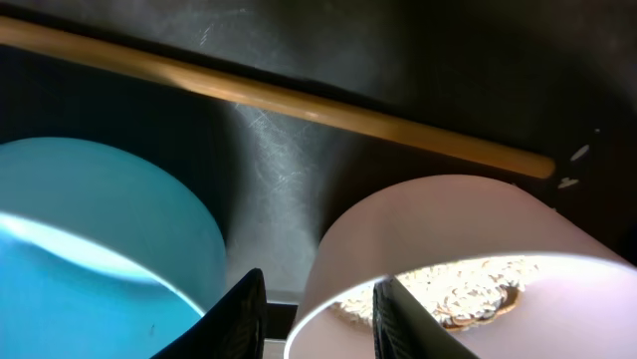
Is the point at (541, 170) less than 20 cm from the camera? Return a boolean. Answer: True
Quick one: the point at (435, 128) or the point at (260, 243), which is farther out from the camera? Answer: The point at (260, 243)
Where along the depth axis is the point at (359, 92), counting from the camera? Answer: 10.0 cm
Is the point at (292, 127) less than 5.2 cm from the camera? Return a boolean. Answer: False
Depth of the point at (531, 27) from the viewer? Answer: 8.8 cm
At what distance from the camera does the point at (508, 202) appear? Answer: 9.8 cm
